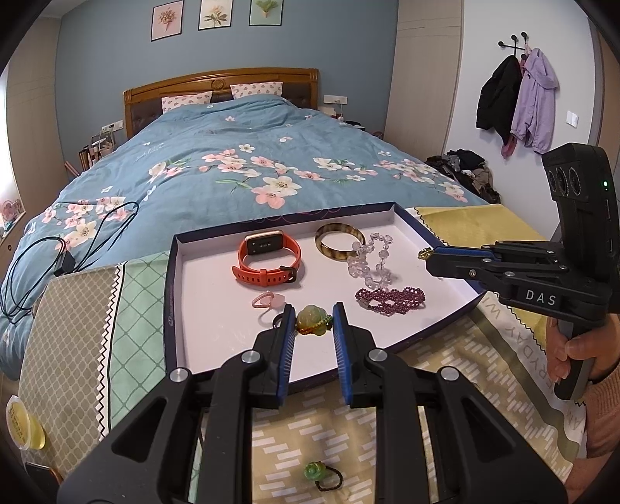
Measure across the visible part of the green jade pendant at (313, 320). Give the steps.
Real size ≈ 1.6 cm
Edges: (313, 334), (315, 305)
Size in the image = √((315 - 313)² + (334 - 305)²) = 29 px
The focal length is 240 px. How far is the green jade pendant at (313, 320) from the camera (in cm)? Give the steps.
Distance = focal length · real size / size in the image = 240 · 1.6 / 29 = 13.2 cm
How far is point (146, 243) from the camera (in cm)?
35.5
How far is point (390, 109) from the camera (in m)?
2.221
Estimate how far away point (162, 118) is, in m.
1.335
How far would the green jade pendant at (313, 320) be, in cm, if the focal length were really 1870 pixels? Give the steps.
Distance = focal length · real size / size in the image = 1870 · 1.6 / 29 = 103.2 cm
